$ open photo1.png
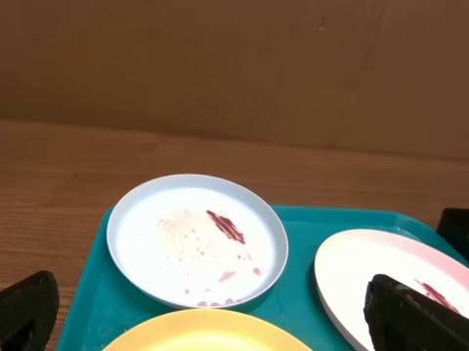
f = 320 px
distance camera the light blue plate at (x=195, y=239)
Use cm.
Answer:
33.4 centimetres
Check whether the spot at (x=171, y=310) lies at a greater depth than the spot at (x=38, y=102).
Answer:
no
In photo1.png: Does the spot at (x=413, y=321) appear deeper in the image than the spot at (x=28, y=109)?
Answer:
no
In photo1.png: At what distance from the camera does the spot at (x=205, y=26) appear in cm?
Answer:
50.8 centimetres
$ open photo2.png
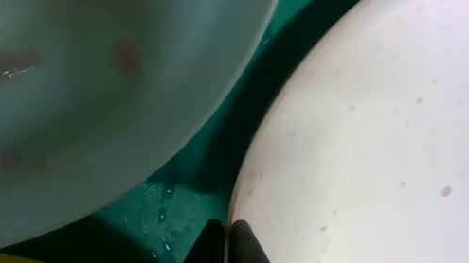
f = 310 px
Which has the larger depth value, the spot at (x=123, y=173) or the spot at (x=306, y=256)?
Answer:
the spot at (x=306, y=256)
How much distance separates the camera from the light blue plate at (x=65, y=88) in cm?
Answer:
8.3 centimetres
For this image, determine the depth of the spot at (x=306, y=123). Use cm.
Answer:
9.8 centimetres
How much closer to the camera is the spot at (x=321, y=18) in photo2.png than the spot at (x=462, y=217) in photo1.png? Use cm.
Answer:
33.4 centimetres
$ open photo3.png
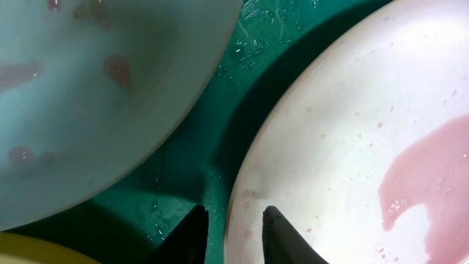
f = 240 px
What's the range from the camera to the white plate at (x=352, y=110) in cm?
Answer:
10.1 centimetres
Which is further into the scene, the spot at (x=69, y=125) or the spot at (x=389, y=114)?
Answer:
the spot at (x=389, y=114)
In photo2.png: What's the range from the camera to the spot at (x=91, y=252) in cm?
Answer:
10.6 centimetres
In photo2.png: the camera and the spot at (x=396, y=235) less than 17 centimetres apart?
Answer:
yes
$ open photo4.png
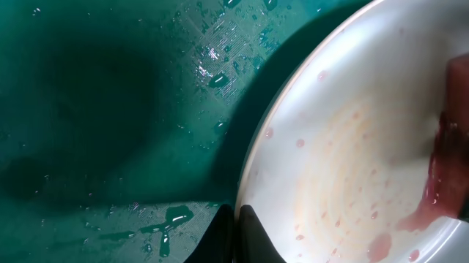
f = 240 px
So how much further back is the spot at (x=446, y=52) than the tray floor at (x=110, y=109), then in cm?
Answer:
3.5 centimetres
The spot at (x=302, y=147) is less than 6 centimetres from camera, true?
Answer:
no
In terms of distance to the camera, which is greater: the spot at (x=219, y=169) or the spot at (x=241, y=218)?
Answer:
the spot at (x=219, y=169)
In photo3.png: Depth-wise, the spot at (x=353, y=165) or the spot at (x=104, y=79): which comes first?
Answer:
the spot at (x=104, y=79)
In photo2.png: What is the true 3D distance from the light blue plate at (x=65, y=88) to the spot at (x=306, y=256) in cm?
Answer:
9.9 centimetres
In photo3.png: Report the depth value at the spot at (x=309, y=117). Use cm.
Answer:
9.8 centimetres
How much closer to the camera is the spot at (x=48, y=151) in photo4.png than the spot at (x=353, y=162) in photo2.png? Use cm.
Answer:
2.8 centimetres
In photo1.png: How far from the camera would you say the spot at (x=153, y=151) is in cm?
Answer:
51.3 centimetres
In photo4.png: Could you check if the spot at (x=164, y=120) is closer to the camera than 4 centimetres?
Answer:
no
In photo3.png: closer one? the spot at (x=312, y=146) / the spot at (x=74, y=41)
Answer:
the spot at (x=74, y=41)
